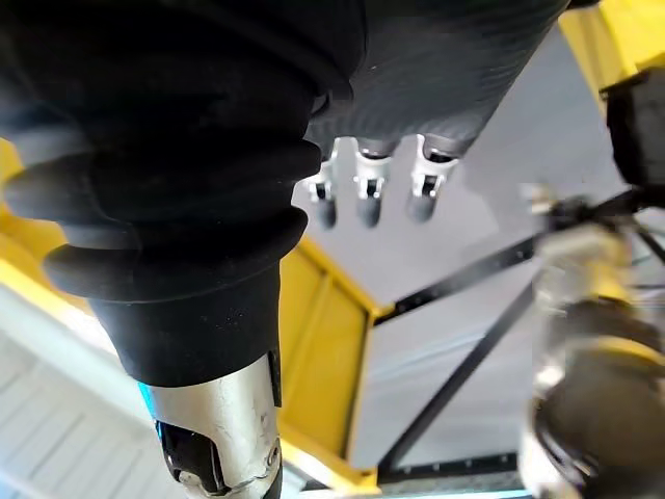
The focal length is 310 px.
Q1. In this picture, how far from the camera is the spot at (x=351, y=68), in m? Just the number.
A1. 0.068

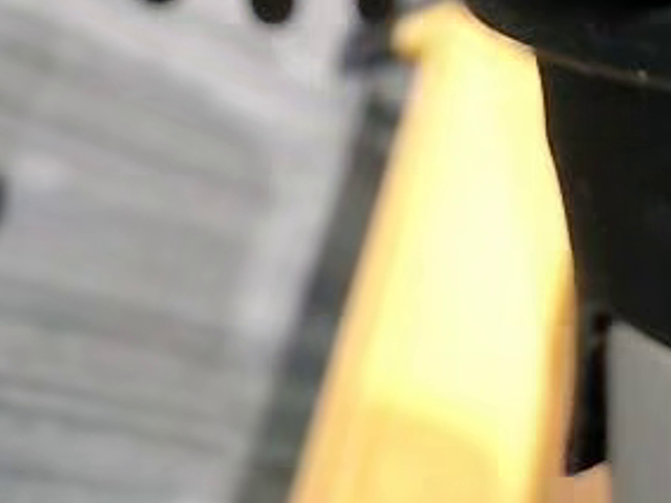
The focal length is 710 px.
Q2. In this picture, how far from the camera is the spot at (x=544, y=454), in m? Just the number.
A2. 0.495

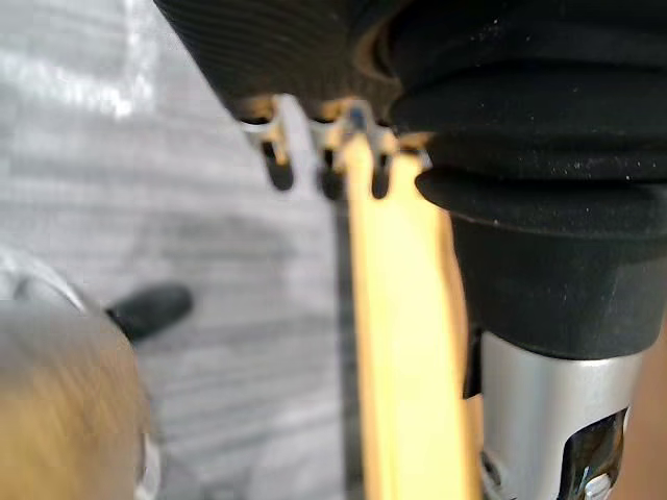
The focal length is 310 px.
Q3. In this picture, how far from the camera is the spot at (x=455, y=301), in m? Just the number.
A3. 0.487

